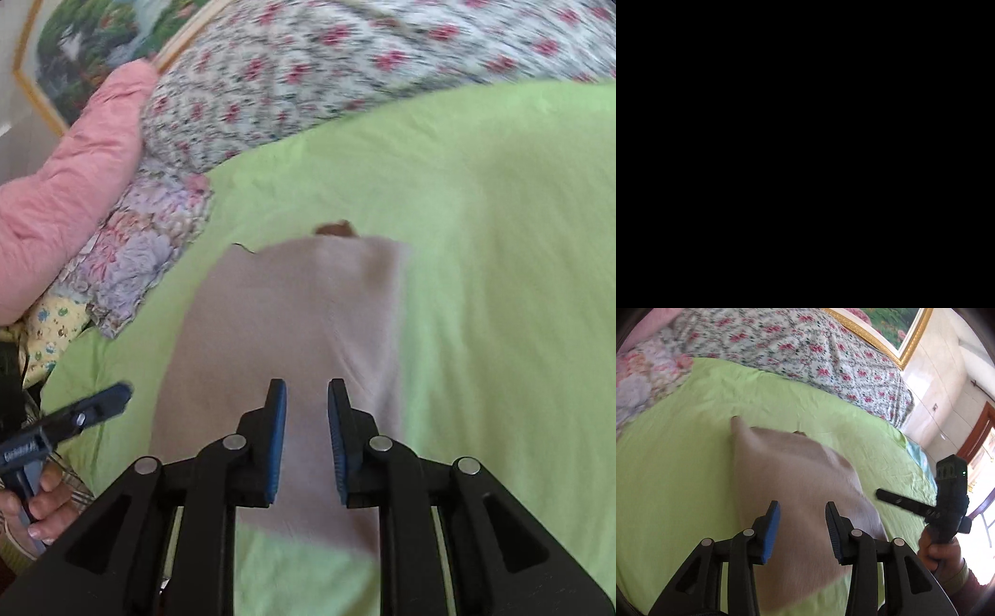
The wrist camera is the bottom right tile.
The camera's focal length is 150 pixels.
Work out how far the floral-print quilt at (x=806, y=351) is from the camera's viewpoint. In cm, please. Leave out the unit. 39.7
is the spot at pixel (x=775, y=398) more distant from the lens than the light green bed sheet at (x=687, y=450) yep
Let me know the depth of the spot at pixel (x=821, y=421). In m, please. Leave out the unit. 0.508
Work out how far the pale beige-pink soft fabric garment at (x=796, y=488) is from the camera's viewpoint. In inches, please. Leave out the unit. 7.6
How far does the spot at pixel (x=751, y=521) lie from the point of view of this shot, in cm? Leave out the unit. 15.0
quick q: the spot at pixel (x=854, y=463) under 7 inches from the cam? nope
